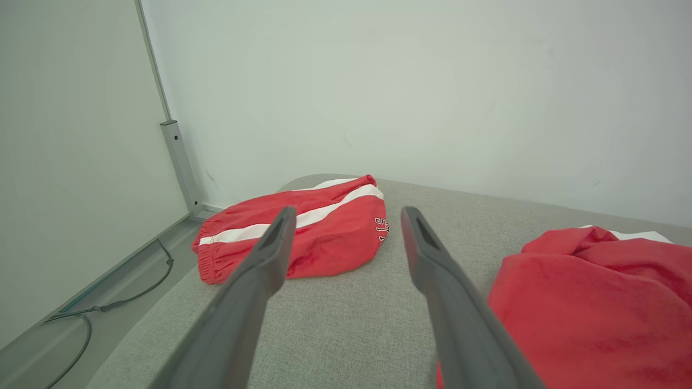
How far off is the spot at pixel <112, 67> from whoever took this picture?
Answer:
55.7 centimeters
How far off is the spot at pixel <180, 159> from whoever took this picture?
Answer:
75.9 centimeters
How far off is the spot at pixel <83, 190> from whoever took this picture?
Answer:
54.9 centimeters
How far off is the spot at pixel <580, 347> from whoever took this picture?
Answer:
18.5 centimeters
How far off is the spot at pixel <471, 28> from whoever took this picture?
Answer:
47.6 centimeters
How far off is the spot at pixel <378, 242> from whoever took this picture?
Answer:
29.2 centimeters
